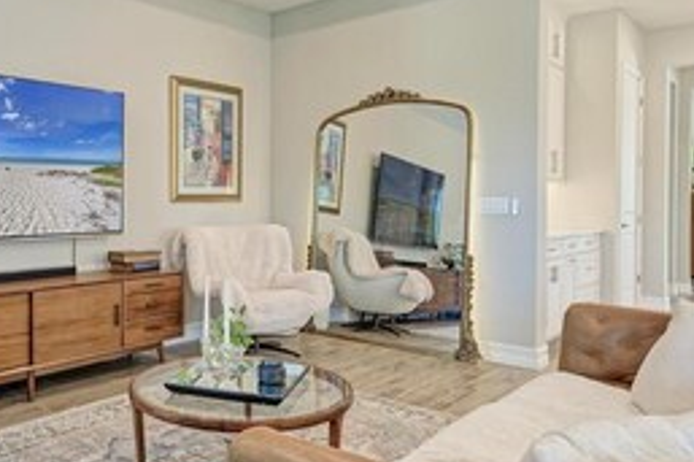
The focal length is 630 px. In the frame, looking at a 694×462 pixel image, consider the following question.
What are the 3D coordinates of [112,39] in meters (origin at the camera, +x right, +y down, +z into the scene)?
(-1.66, -1.35, 4.08)

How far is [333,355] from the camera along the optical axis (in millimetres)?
4618

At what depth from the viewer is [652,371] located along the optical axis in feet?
8.16

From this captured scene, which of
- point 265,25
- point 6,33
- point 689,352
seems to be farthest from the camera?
point 265,25

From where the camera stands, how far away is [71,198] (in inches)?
145

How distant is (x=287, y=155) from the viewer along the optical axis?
562cm

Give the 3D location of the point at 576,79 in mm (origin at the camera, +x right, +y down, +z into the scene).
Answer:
(1942, -1433, 6566)

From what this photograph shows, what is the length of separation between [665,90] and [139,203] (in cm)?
584

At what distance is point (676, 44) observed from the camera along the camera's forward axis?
744 centimetres

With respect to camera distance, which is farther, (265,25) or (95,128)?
(265,25)

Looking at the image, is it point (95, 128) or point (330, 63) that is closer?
point (95, 128)

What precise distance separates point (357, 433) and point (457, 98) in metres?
2.71

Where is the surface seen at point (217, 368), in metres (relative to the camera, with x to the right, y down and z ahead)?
(-0.56, 0.56, 2.54)

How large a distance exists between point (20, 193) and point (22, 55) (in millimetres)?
880

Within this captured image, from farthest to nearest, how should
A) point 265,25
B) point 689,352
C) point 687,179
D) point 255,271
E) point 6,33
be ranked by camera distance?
point 687,179 → point 265,25 → point 255,271 → point 6,33 → point 689,352

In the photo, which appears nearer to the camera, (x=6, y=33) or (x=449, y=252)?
(x=6, y=33)

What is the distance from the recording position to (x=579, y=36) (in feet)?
21.6

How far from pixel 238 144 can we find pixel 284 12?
1302mm

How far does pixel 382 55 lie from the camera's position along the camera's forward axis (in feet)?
17.0

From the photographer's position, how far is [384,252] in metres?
5.20

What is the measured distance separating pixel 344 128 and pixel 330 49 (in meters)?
0.68

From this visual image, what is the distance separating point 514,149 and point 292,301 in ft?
6.01

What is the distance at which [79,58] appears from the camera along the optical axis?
3.84m
